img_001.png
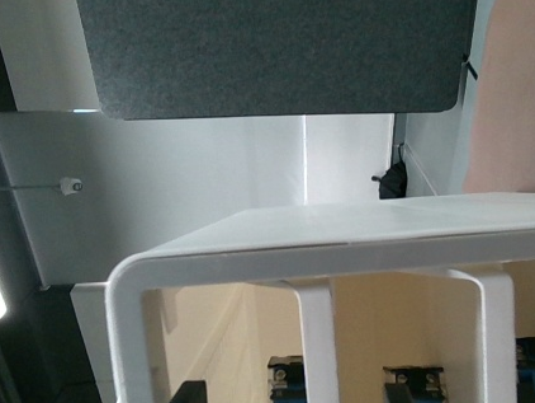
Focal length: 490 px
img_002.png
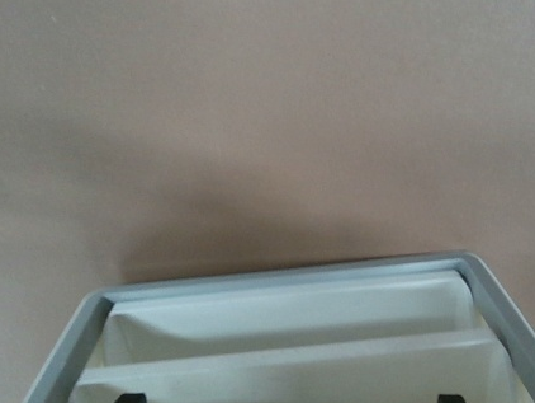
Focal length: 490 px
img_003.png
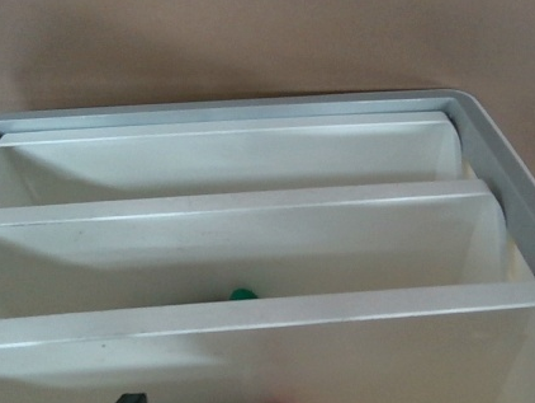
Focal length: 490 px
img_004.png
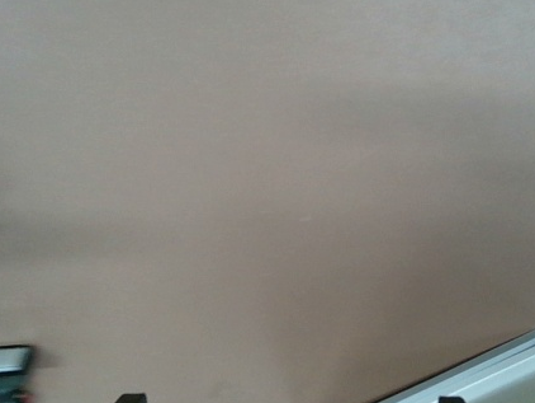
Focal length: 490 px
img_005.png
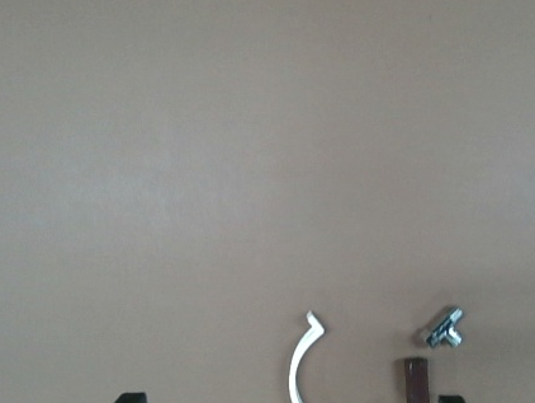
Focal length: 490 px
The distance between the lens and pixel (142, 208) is 25.2 inches.
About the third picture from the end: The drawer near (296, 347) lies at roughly 7.1 inches from the camera.
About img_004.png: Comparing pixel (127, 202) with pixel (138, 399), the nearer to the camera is pixel (138, 399).
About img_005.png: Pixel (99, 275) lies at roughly 25.2 inches from the camera.
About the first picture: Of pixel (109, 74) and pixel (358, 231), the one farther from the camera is pixel (109, 74).
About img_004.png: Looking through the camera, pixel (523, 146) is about 16.7 inches away.
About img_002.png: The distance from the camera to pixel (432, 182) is 12.9 inches.
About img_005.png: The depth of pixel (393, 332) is 23.7 inches.
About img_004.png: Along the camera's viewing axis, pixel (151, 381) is 17.5 inches out.
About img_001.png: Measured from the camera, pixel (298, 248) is 6.5 inches away.
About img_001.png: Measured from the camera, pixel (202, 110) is 107.7 inches away.
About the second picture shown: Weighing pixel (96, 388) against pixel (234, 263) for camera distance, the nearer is pixel (96, 388).
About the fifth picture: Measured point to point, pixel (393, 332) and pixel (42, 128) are 20.1 inches apart.
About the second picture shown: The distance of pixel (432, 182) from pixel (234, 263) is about 6.1 inches.
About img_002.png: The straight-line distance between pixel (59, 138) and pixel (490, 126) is 11.0 inches.
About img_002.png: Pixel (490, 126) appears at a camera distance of 12.2 inches.
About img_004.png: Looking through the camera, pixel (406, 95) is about 15.7 inches away.
